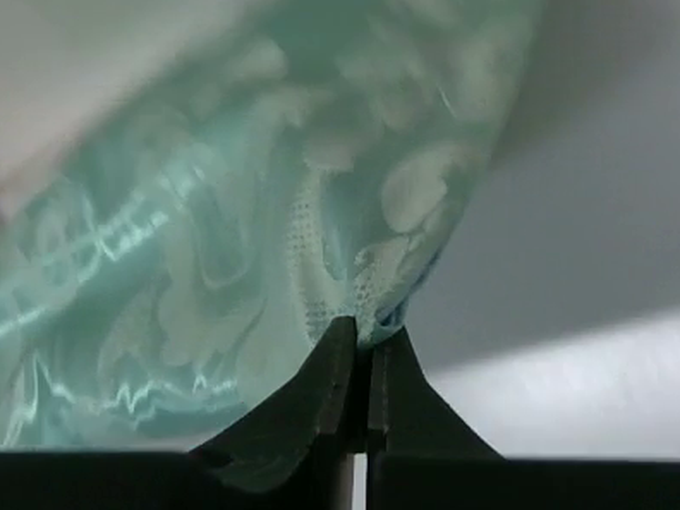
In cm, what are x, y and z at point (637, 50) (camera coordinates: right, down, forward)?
(15.5, -10.7, 33.8)

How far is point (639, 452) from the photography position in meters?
0.330

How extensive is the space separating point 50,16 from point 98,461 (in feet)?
1.900

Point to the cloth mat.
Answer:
(244, 236)

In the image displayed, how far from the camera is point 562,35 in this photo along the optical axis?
367 millimetres

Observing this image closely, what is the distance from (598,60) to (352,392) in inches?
12.18

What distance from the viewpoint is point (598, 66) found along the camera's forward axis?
35.2 cm

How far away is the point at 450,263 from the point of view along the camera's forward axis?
0.414 meters

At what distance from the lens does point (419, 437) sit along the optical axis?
8.3cm

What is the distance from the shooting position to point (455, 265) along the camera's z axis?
1.351 feet

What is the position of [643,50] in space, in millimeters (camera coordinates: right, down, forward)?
(157, -106, 336)

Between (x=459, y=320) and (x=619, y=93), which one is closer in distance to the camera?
(x=619, y=93)

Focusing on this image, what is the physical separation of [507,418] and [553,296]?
76 millimetres

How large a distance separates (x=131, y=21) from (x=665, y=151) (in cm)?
43.5

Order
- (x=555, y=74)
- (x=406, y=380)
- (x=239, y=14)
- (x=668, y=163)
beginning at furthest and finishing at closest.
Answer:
(x=239, y=14), (x=555, y=74), (x=668, y=163), (x=406, y=380)

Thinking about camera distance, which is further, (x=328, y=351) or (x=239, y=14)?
(x=239, y=14)

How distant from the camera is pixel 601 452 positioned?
1.128 feet

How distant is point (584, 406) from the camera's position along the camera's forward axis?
35.0 centimetres
